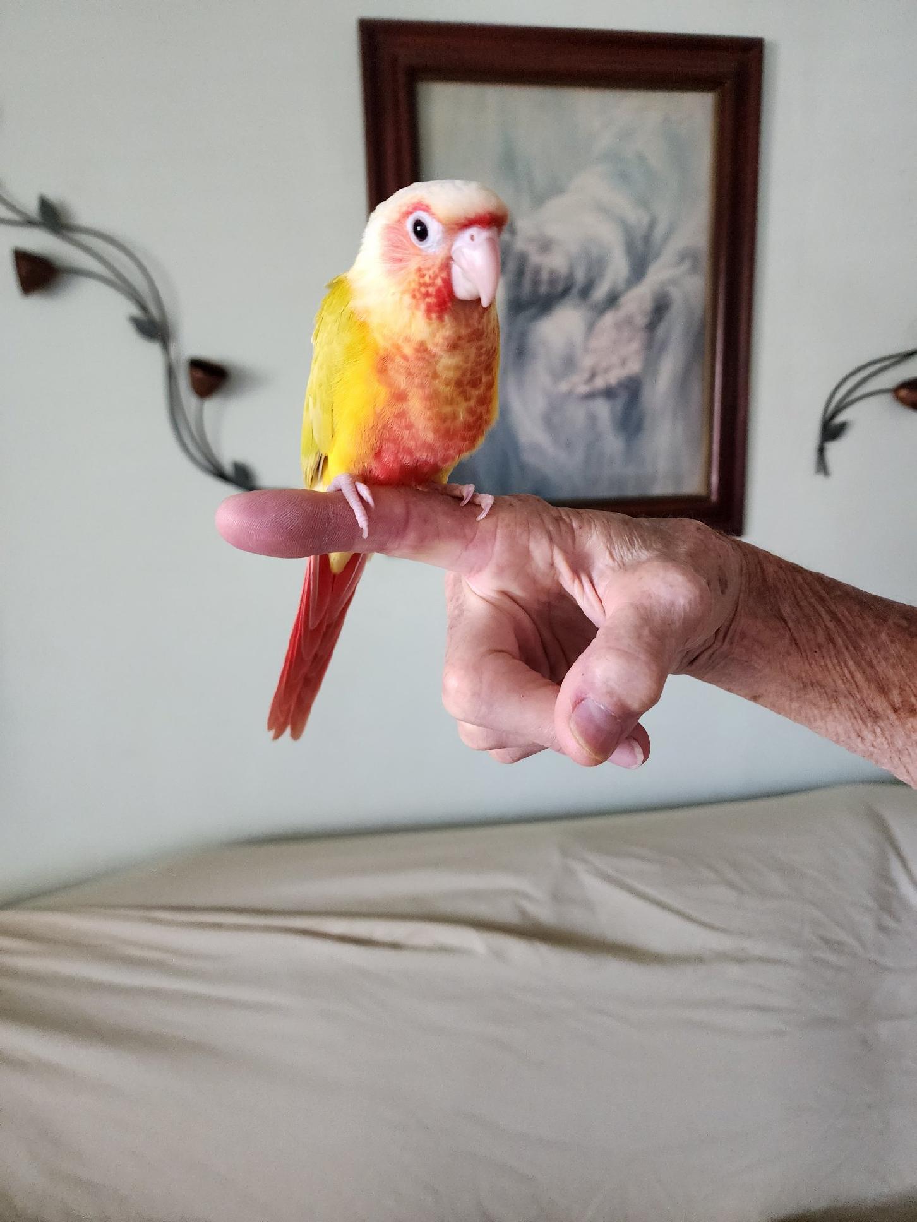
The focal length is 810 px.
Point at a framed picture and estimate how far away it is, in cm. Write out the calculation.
Pixel: (594, 243)
Endpoints: (521, 27), (686, 515)
Size in pixels = sqrt((686 - 521)^2 + (515 - 27)^2) = 515 px
Real size: about 75.5 cm
Depth = focal length * real size / size in pixels = 810 * 75.5 / 515 = 118.7 cm
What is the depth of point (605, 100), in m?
1.146
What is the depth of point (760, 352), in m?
1.307
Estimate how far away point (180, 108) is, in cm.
106.8
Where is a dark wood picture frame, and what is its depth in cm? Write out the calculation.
Pixel: (605, 70)
Endpoints: (444, 22), (741, 528)
Size in pixels = sqrt((741 - 444)^2 + (528 - 22)^2) = 587 px
Real size: about 83.4 cm
Depth = focal length * real size / size in pixels = 810 * 83.4 / 587 = 115.1 cm
